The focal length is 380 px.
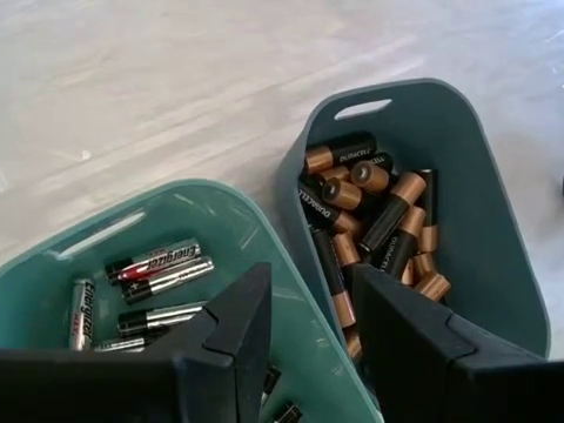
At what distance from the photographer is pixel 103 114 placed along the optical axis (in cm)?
18.4

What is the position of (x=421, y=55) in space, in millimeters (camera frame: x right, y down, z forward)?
(98, -110, 274)

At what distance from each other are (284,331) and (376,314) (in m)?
0.088

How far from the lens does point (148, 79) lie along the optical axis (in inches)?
7.70

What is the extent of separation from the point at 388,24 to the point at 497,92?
0.105 metres

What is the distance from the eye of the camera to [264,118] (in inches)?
8.56

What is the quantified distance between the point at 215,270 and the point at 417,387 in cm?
13.0

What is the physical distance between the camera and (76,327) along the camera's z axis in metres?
0.146

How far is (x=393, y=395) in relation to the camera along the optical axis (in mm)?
76

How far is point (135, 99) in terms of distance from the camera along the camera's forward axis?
0.627 feet

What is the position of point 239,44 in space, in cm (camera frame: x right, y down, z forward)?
(-2.5, -9.7, 22.0)

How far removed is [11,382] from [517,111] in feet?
1.163

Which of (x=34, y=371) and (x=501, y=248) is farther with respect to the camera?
(x=501, y=248)

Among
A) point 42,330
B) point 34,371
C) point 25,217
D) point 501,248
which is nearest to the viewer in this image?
point 34,371

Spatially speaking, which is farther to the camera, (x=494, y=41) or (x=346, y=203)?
(x=494, y=41)

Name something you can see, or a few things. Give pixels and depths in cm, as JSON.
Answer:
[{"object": "grey-blue tray", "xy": [451, 187], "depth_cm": 21.3}]

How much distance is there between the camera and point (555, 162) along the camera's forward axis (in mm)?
311

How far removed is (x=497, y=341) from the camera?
2.53 inches
